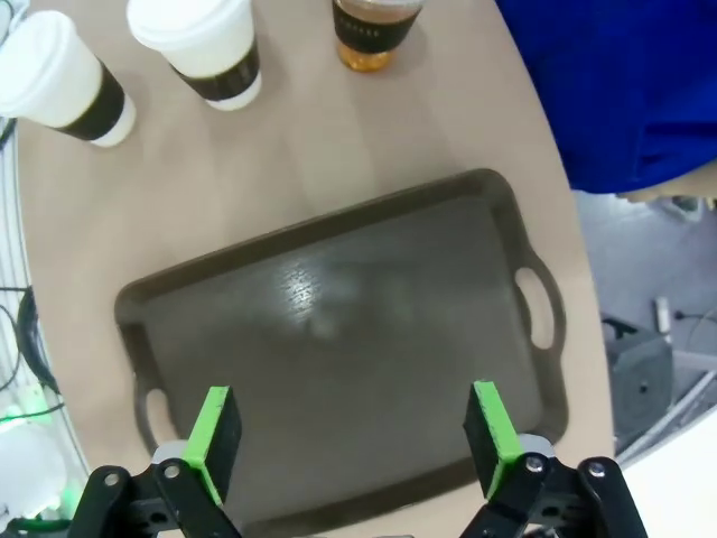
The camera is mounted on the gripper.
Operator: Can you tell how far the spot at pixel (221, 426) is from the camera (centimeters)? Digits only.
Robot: 11.4
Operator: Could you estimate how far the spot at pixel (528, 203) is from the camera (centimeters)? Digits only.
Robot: 38.5
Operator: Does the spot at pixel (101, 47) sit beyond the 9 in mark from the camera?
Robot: yes
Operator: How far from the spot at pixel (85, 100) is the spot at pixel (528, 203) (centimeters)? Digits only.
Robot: 42.3
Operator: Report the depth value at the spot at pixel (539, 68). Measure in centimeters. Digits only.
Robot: 38.9
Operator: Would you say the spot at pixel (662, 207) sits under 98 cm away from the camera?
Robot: no
